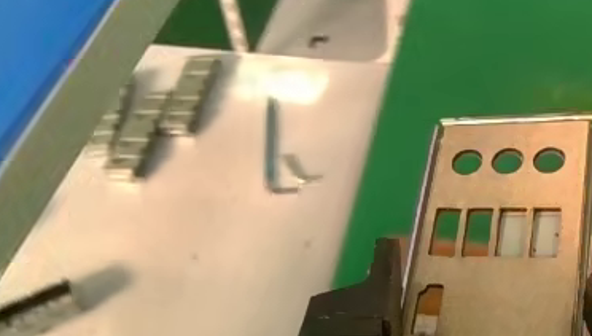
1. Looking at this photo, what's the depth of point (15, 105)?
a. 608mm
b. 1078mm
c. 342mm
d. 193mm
d. 193mm
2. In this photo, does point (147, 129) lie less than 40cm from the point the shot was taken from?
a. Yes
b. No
b. No
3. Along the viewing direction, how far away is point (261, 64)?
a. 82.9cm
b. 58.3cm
a. 82.9cm
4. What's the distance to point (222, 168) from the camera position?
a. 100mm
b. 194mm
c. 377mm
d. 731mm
d. 731mm
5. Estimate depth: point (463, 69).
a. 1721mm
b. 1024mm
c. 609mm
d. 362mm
c. 609mm
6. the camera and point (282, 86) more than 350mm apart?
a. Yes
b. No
a. Yes
